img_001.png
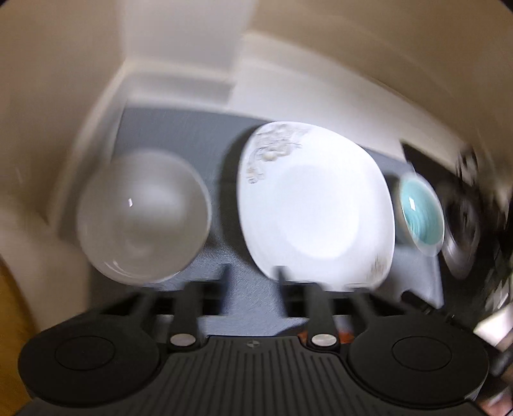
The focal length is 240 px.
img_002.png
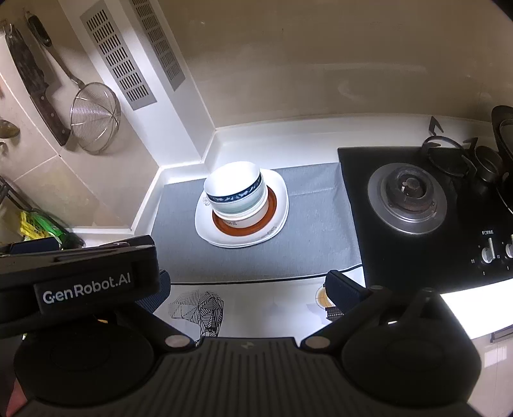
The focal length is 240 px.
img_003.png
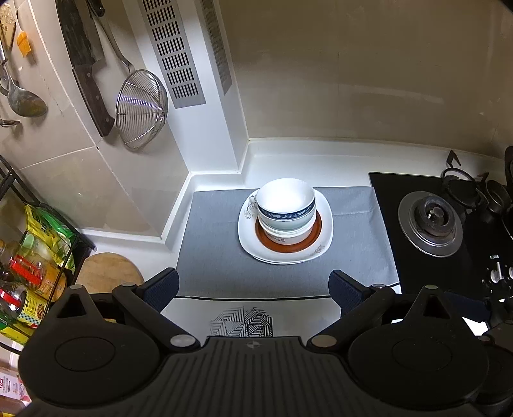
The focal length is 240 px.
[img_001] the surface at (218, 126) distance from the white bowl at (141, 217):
0.143 metres.
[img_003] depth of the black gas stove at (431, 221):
0.466 metres.
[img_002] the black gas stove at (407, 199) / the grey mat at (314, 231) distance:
0.217 metres.
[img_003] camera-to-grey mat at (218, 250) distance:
0.547 metres.
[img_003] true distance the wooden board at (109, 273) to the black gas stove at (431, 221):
0.832 metres.
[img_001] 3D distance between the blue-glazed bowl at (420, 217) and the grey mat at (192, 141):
0.360 metres.
